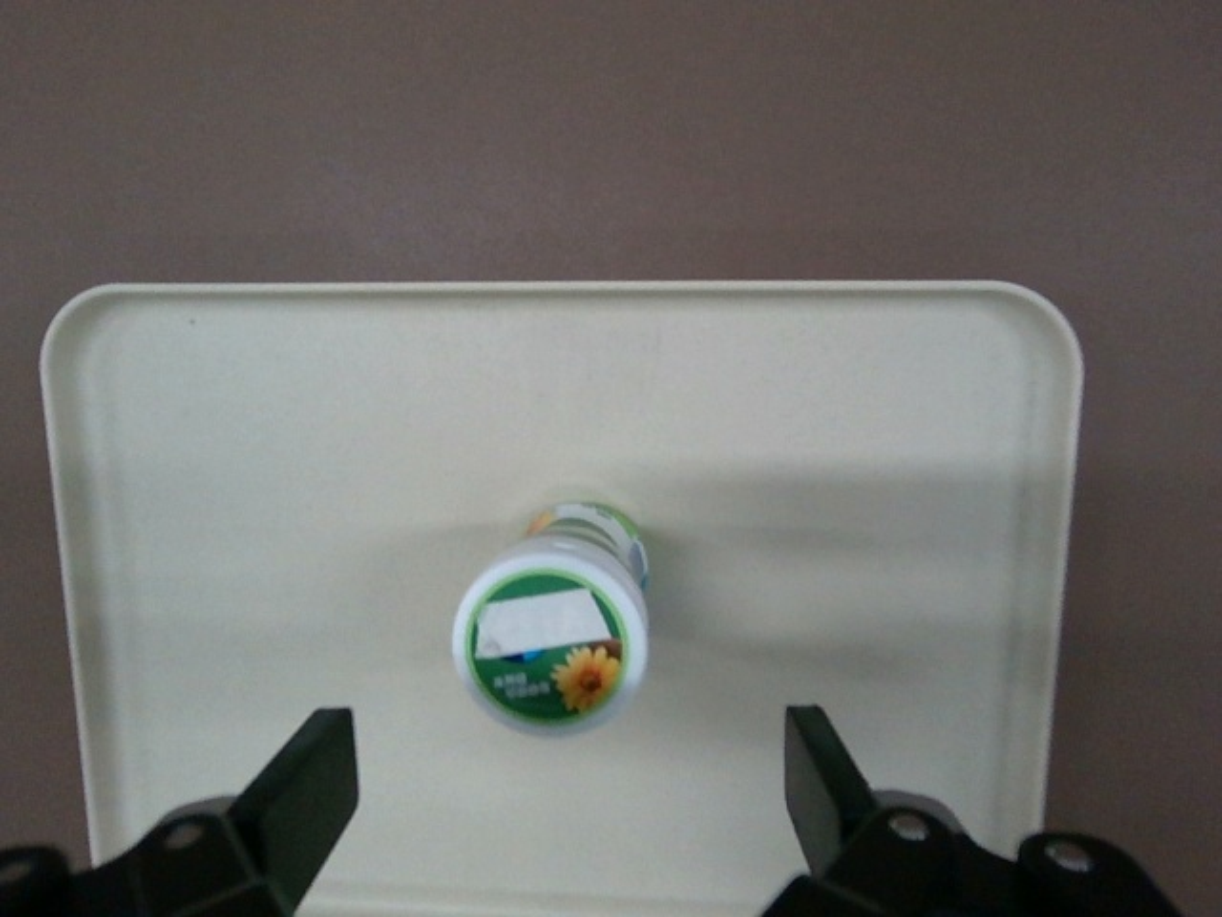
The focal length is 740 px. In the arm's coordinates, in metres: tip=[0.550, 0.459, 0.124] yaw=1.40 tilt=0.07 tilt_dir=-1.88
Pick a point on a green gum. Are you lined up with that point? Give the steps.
Green gum: at (552, 646)
Where the gripper would land: (598, 631)
Error right in the image ≈ -0.012 m
Error up in the image ≈ -0.004 m
Image right, in the arm's axes = (cos(yaw), sin(yaw)) = (cos(1.40), sin(1.40)) = (0.170, 0.985)
Image up, in the arm's axes = (-sin(yaw), cos(yaw)) = (-0.985, 0.170)
Move = error right · image right + error up · image up = -0.012 · (0.170, 0.985) + (-0.004) · (-0.985, 0.170) = (0.002, -0.013) m
Goal = tip + move = (0.550, 0.459) + (0.002, -0.013) = (0.552, 0.446) m
Distance to move = √(0.002² + (-0.013)²) = 0.013 m
Lined up (within 0.02 m)? 0.013 < 0.02, so yes
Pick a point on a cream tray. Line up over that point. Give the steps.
Cream tray: at (841, 442)
Where the gripper would land: (598, 631)
Error right in the image ≈ 0.084 m
Error up in the image ≈ 0.044 m
Image right, in the arm's axes = (cos(yaw), sin(yaw)) = (cos(1.40), sin(1.40)) = (0.170, 0.985)
Image up, in the arm's axes = (-sin(yaw), cos(yaw)) = (-0.985, 0.170)
Move = error right · image right + error up · image up = 0.084 · (0.170, 0.985) + 0.044 · (-0.985, 0.170) = (-0.029, 0.090) m
Goal = tip + move = (0.550, 0.459) + (-0.029, 0.090) = (0.521, 0.549) m
Distance to move = √((-0.029)² + 0.090²) = 0.095 m
Lined up already (within 0.02 m)? 0.095 ≥ 0.02, so no
